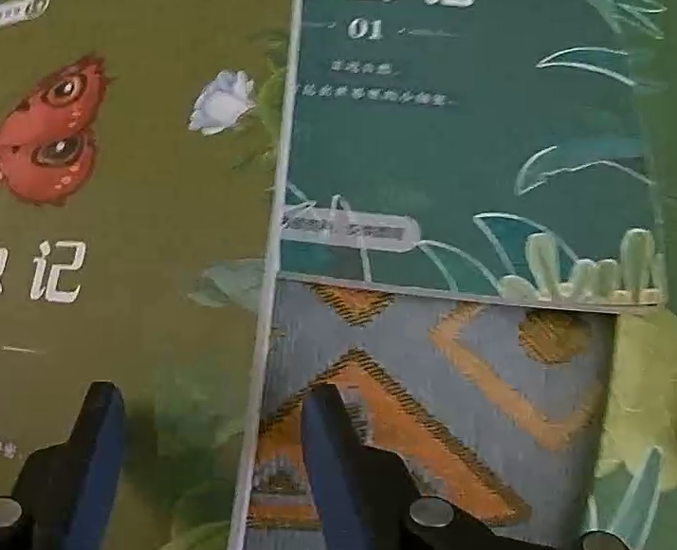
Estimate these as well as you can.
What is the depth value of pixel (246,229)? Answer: Close to 13.8 cm.
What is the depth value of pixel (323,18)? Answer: Close to 17.0 cm.
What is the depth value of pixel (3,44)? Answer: Close to 17.1 cm.
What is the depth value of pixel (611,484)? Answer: Close to 12.1 cm.
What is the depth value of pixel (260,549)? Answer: Close to 12.2 cm.
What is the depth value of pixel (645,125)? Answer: Close to 15.1 cm.
